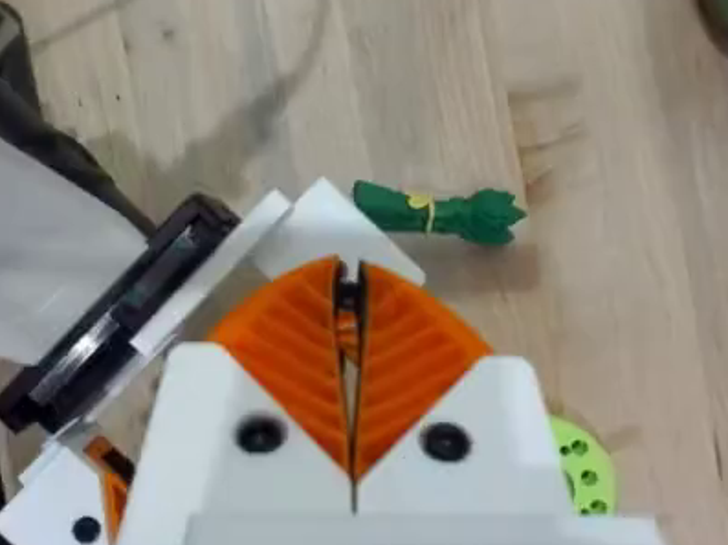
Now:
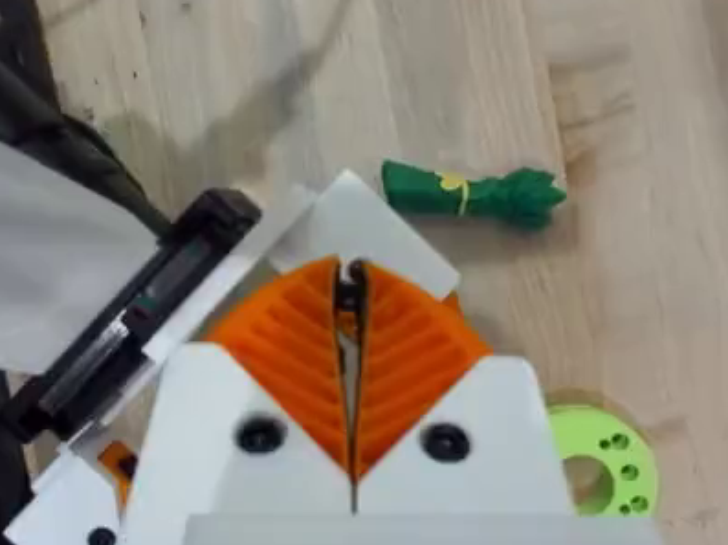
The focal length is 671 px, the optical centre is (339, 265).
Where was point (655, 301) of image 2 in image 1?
[610, 315]
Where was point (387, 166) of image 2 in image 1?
[358, 184]
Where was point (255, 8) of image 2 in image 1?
[234, 36]
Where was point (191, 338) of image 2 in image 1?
[182, 338]
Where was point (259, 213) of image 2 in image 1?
[238, 220]
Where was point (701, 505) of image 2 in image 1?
[656, 510]
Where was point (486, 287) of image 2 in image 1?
[452, 301]
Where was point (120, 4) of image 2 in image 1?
[104, 31]
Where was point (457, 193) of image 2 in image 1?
[424, 211]
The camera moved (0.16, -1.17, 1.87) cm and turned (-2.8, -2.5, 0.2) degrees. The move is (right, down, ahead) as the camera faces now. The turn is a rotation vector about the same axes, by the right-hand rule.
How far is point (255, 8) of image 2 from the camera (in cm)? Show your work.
In image 1: (234, 36)
Lens distortion: small
With the camera's turn undone = (234, 36) rotated by (2.8, 2.5, -0.2) degrees = (261, 1)
Parallax in y = 1 - 8 = -7 px, too small to triangulate
Estimated depth ≈ 39.8 cm
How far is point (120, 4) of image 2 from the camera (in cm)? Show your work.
In image 1: (104, 31)
Lens distortion: small
With the camera's turn undone = (104, 31) rotated by (2.8, 2.5, -0.2) degrees = (132, -2)
Parallax in x = 132 - 120 = 12 px
Pixels from centre = 132 - 339 = -207 px
Depth = (focal length · move right - pixels from centre · move ahead) / parallax = (671 · 0.16 - (-207) · 1.87) / 12 = (107.36 - (-387.09)) / 12 = 494.45 / 12 = 41.2 cm
